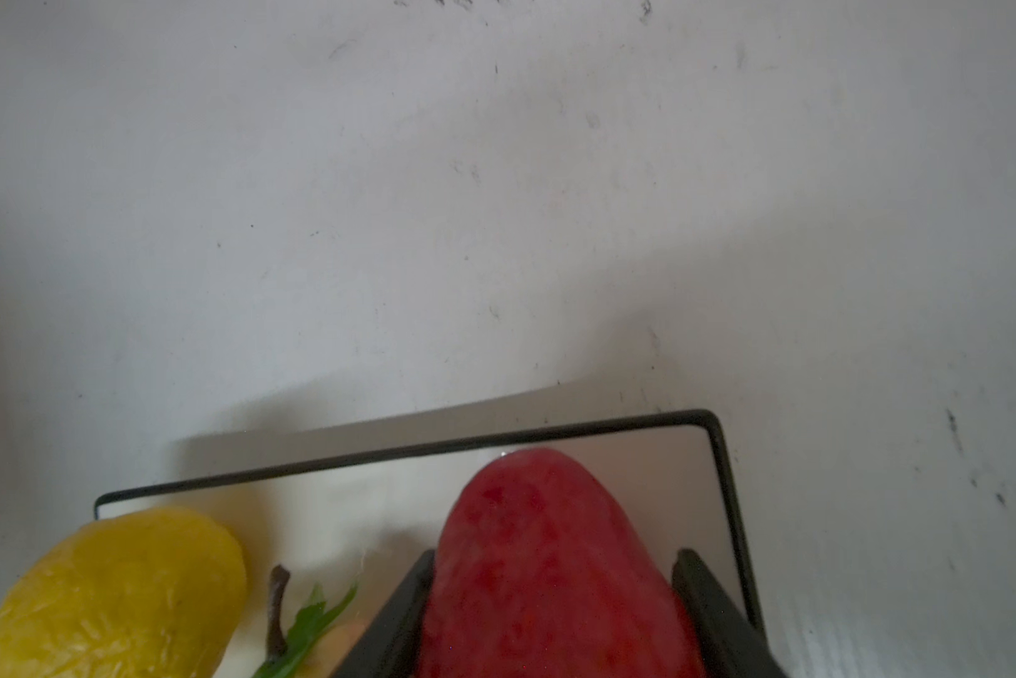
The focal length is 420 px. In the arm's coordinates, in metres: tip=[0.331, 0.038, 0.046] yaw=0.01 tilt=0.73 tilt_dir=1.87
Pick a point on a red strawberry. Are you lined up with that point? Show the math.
Red strawberry: at (556, 586)
Going straight down, the gripper lands at: (552, 574)
Gap right in the picture ≈ 0.007 m
Gap up in the picture ≈ 0.006 m, ignoring height (the point only appears below the landing spot because of the viewpoint)
Picture right, in the arm's axes = (cos(yaw), sin(yaw)) = (cos(0.01), sin(0.01)) = (1.000, 0.010)
Picture up, in the arm's axes = (-sin(yaw), cos(yaw)) = (-0.010, 1.000)
Move = gap right · picture right + gap up · picture up = 0.007 · (1.000, 0.010) + 0.006 · (-0.010, 1.000) = (0.007, 0.006) m
Target = tip + move = (0.331, 0.038) + (0.007, 0.006) = (0.338, 0.044) m
Distance to move = √(0.007² + 0.006²) = 0.009 m
Lined up (within 0.02 m)? 0.009 < 0.02, so yes
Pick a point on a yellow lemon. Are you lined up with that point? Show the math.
Yellow lemon: at (116, 612)
Going straight down, the gripper lands at: (552, 574)
Gap right in the picture ≈ -0.102 m
Gap up in the picture ≈ -0.010 m
Picture right, in the arm's axes = (cos(yaw), sin(yaw)) = (cos(0.01), sin(0.01)) = (1.000, 0.010)
Picture up, in the arm's axes = (-sin(yaw), cos(yaw)) = (-0.010, 1.000)
Move = gap right · picture right + gap up · picture up = -0.102 · (1.000, 0.010) + (-0.010) · (-0.010, 1.000) = (-0.102, -0.011) m
Target = tip + move = (0.331, 0.038) + (-0.102, -0.011) = (0.229, 0.027) m
Distance to move = √((-0.102)² + (-0.011)²) = 0.103 m
Lined up (within 0.02 m)? 0.103 ≥ 0.02, so no
